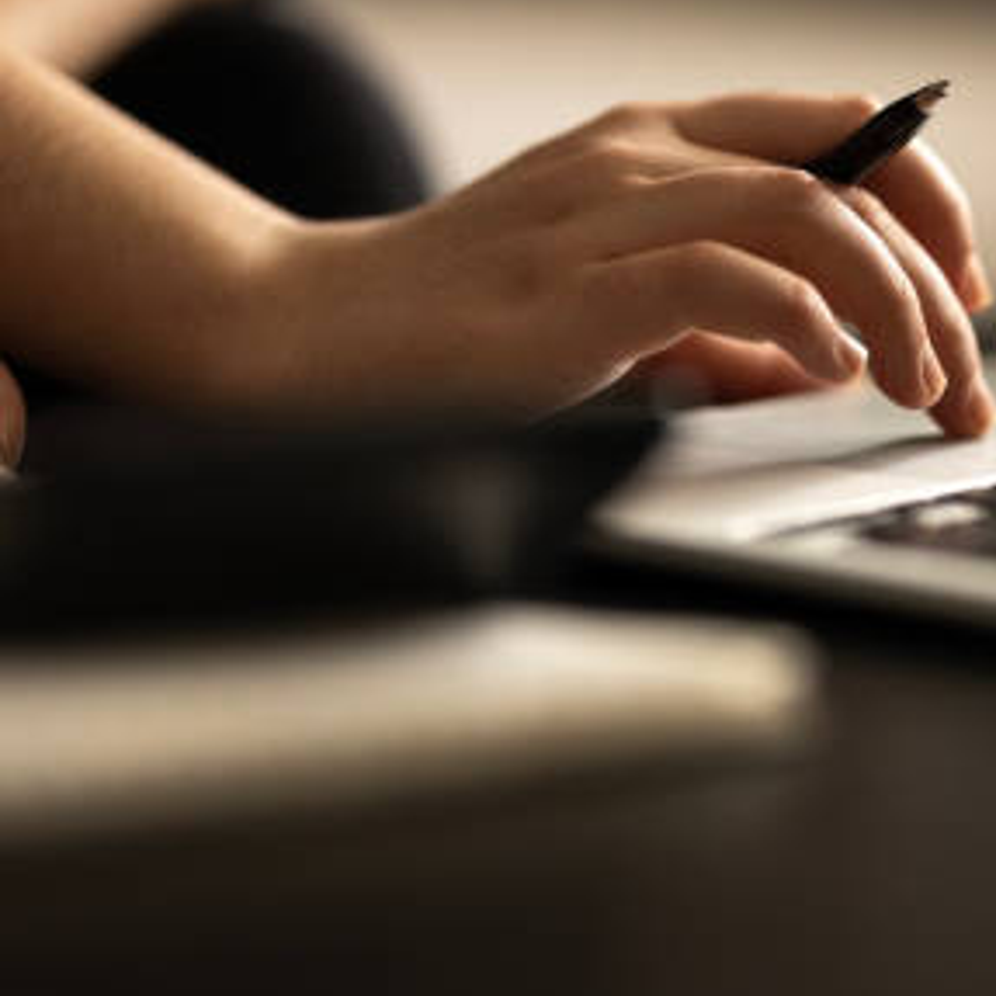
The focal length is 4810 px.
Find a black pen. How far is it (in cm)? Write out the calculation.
Position in the image: (879, 137)
Endpoints: (820, 178), (949, 85)
Apparent size = sqrt((949 - 820)^2 + (178 - 85)^2) = 159 px
Physical size: about 3.7 cm
Depth = focal length * physical size / apparent size = 4810 * 3.7 / 159 = 111.9 cm
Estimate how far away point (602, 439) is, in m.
0.995
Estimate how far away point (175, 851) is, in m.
0.854
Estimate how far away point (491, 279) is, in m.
1.132
